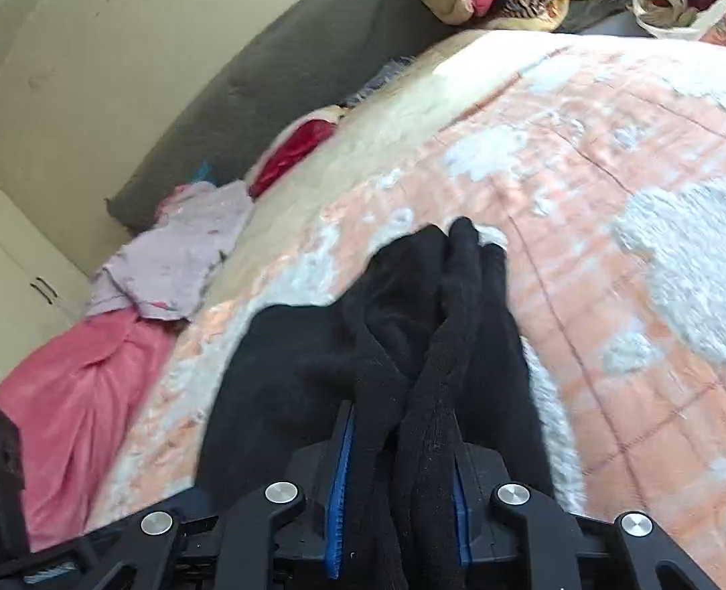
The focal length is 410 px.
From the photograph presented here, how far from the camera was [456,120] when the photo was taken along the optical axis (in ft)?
1.820

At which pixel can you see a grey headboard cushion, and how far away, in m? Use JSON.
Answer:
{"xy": [293, 74], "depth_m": 1.762}

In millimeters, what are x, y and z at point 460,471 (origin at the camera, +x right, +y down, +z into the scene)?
(21, 39, 84)

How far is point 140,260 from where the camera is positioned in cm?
99.2

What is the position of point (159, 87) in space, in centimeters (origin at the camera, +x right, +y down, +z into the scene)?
(-116.9, -117.6, 192.0)

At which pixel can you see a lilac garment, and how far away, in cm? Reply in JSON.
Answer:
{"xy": [172, 254], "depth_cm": 108.1}

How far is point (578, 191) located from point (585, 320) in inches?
4.74

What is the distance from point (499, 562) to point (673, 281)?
0.510 ft

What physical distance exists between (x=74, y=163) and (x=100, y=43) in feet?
2.599

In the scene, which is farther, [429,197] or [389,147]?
[389,147]

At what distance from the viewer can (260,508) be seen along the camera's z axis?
2.76 inches

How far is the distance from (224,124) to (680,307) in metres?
2.149

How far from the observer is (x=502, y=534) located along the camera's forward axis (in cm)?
6.4

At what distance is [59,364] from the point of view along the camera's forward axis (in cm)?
68.5

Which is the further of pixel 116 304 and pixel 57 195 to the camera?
pixel 57 195

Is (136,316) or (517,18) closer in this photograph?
(136,316)

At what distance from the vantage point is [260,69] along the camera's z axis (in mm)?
1775

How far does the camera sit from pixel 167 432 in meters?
0.492

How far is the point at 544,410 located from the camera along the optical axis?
0.516 ft

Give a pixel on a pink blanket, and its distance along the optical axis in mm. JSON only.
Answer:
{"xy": [65, 402], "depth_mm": 628}
